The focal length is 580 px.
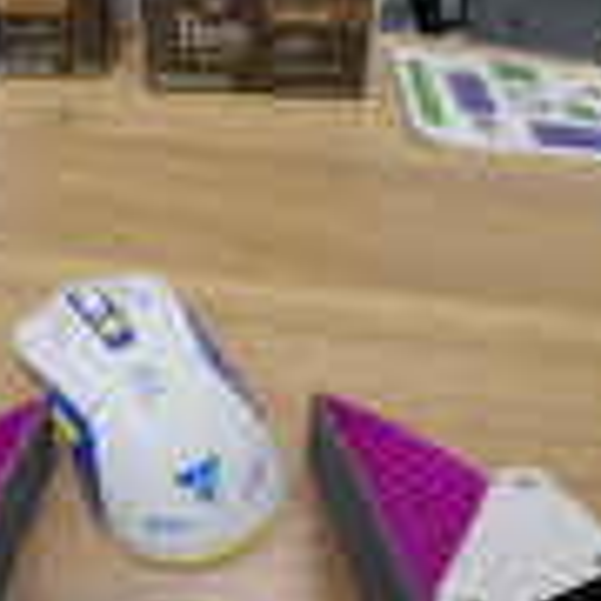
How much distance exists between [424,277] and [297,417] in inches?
4.01

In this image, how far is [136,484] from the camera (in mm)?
171

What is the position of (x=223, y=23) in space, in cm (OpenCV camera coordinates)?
(-4.8, -19.0, 37.0)

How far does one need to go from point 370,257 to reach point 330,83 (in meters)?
0.168

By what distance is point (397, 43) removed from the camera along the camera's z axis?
484mm

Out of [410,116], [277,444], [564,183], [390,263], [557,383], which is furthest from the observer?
[410,116]

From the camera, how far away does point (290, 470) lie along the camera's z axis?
0.215 m

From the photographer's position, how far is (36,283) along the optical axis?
0.868ft

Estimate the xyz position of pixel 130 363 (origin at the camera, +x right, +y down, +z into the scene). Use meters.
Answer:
(-0.054, 0.022, 0.185)

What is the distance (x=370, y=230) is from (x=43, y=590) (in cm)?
23.2

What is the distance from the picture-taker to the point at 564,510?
99 millimetres

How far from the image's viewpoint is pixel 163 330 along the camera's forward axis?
7.83 inches

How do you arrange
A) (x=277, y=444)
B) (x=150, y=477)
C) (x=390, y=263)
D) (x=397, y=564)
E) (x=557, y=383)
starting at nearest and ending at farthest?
(x=397, y=564)
(x=150, y=477)
(x=277, y=444)
(x=557, y=383)
(x=390, y=263)

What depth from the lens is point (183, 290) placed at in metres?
0.271

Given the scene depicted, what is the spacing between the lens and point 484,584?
8.2cm

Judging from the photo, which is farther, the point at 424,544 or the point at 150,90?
the point at 150,90

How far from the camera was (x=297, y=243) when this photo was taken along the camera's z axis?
300 mm

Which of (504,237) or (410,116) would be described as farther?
(410,116)

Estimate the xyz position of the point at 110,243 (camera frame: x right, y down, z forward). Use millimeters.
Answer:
(-97, -28, 289)

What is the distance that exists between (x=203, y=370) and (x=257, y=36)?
0.903ft

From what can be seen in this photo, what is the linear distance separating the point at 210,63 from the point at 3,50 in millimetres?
182

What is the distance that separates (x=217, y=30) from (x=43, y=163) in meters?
0.153
